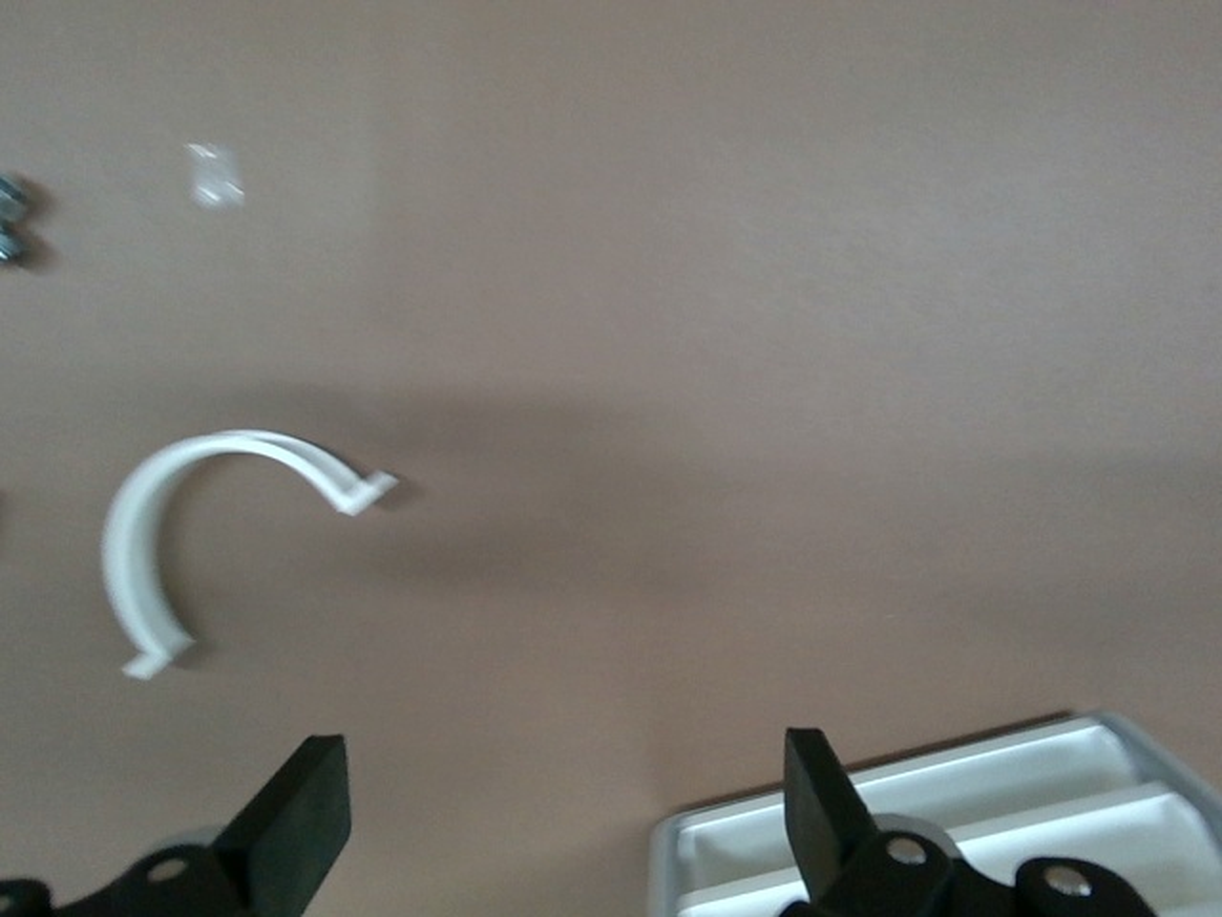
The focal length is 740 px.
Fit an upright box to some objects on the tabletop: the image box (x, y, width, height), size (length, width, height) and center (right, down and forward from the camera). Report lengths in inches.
- white curved plastic part: [101, 430, 296, 250]; [7.8, 3.9, 1.0]; [-9.1, 1.4, 17.0] in

